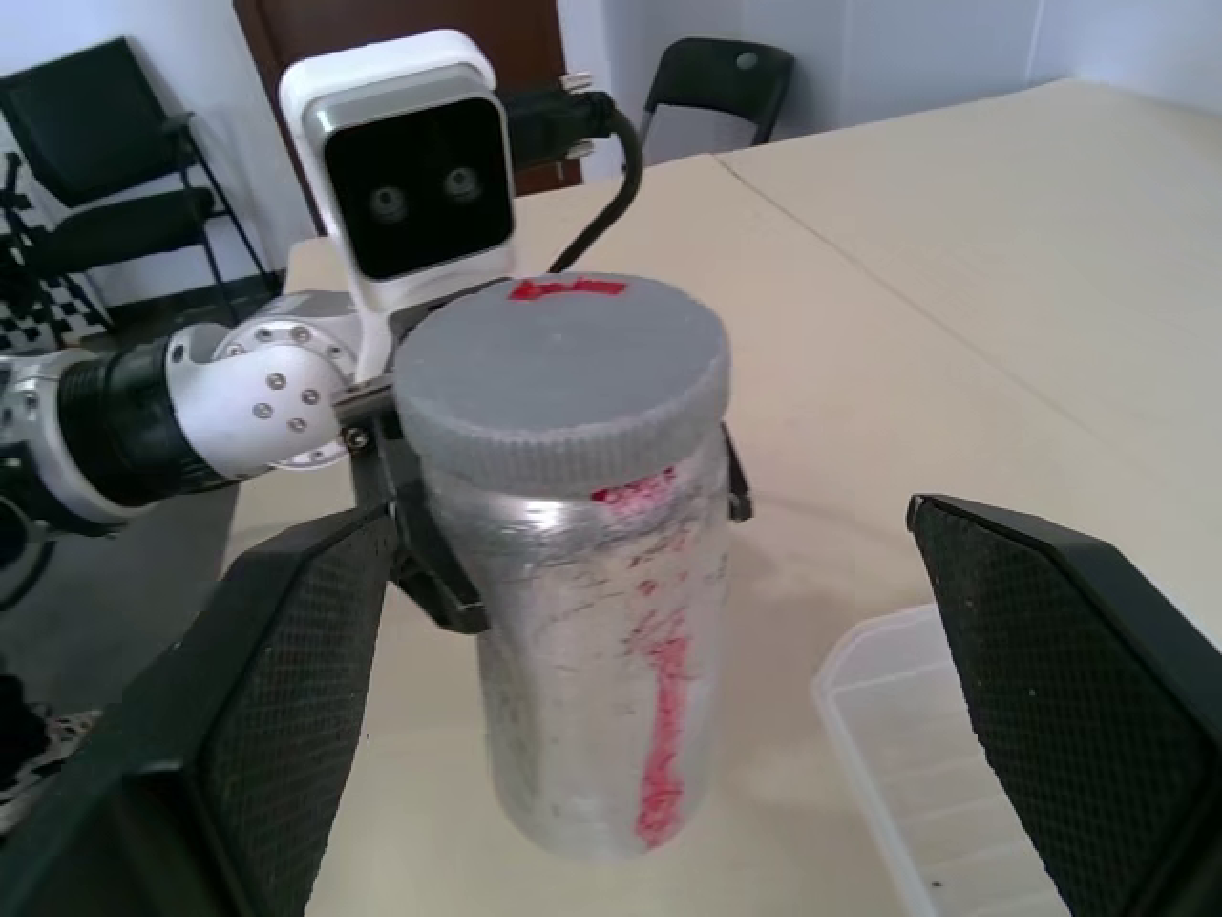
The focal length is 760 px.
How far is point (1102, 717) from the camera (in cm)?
6.5
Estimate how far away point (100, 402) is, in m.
0.25
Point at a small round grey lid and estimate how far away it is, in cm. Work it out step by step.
Position in the image: (566, 383)
Endpoints: (396, 394), (728, 375)
Span in the image = √((728 - 396)² + (394 - 375)²) = 333 px
Physical span ≈ 4.5 cm
Depth = focal length · physical span / span in the image = 760 · 4.5 / 333 = 10.3 cm
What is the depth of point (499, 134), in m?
0.17
